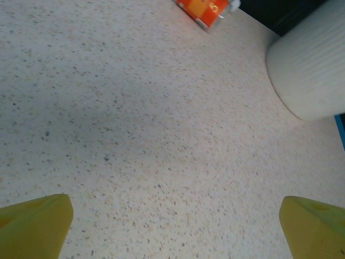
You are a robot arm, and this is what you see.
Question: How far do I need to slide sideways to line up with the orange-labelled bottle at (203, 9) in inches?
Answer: 1.8 right

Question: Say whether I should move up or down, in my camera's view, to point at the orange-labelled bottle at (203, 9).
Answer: up

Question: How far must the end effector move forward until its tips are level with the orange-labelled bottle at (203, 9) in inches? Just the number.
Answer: 13.7

